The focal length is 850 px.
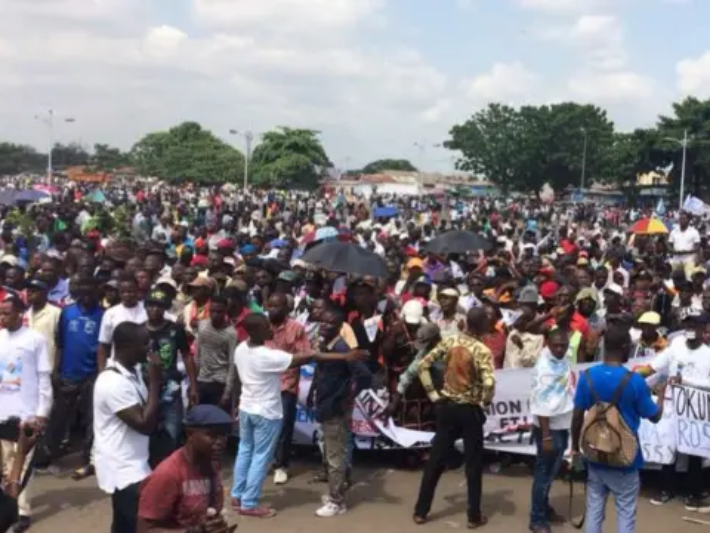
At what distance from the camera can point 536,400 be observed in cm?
590

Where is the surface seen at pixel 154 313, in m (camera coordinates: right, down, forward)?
(-1.48, 0.35, 6.32)

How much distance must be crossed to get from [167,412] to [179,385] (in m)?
0.25

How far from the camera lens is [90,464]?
720cm

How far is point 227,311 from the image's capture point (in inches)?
268

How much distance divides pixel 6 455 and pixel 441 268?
6.41 metres

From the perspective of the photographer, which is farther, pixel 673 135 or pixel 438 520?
pixel 673 135

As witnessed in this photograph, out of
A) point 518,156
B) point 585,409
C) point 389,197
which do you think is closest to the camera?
point 585,409

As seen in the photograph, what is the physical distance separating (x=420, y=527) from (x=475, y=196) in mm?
71578

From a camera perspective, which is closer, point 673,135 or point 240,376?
point 240,376

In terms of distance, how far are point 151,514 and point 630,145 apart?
58.0 m

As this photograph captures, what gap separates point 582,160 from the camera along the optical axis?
71.3 m

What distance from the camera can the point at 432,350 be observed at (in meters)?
6.14

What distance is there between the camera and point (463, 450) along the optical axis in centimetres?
656

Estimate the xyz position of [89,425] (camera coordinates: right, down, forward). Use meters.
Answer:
(-2.26, 1.35, 7.27)

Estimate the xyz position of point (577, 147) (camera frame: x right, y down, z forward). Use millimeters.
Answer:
(19064, -10195, 72522)

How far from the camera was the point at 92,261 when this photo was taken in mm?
9717

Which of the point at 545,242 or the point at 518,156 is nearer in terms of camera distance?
the point at 545,242

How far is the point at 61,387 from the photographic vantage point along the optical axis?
7109mm

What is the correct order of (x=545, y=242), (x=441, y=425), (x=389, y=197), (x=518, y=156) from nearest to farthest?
(x=441, y=425) < (x=545, y=242) < (x=389, y=197) < (x=518, y=156)

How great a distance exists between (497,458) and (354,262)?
2335 millimetres

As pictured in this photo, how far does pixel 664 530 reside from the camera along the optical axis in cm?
623

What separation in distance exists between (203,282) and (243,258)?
384 cm
